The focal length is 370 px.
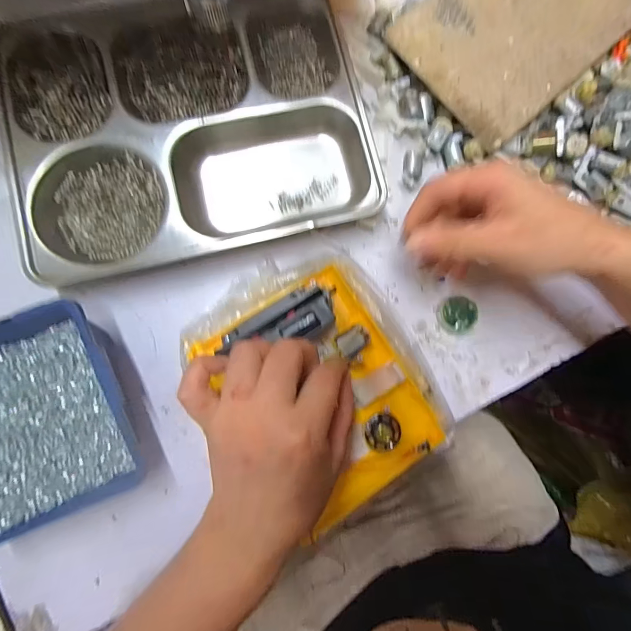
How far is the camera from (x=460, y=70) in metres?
0.307

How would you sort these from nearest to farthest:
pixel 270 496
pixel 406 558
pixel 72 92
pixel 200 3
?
1. pixel 200 3
2. pixel 270 496
3. pixel 72 92
4. pixel 406 558

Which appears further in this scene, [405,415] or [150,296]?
[150,296]

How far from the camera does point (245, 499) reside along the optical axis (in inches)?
8.68

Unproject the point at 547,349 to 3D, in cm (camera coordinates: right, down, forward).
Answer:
(21.9, 3.0, 33.9)

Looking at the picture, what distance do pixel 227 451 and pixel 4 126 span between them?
301 millimetres

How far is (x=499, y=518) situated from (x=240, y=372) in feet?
1.023

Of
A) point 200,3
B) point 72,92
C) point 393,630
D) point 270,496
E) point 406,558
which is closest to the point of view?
point 200,3

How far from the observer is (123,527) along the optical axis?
1.089ft

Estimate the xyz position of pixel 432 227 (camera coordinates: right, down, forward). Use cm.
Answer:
(8.7, -6.6, 26.2)

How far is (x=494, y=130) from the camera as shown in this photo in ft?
1.003

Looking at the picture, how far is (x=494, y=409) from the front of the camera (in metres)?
0.918

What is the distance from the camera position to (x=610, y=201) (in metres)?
0.319

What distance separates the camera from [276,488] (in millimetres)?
214

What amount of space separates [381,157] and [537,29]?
0.191 metres

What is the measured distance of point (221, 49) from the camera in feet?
1.025

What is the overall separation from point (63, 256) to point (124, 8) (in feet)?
0.672

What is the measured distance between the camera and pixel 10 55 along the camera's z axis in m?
0.292

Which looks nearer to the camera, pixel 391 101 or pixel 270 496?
pixel 270 496

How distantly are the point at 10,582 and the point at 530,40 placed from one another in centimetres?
62.9

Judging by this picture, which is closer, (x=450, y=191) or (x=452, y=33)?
(x=450, y=191)

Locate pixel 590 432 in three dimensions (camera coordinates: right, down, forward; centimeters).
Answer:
(59.6, 24.8, 78.8)

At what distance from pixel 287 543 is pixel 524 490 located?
0.299 m
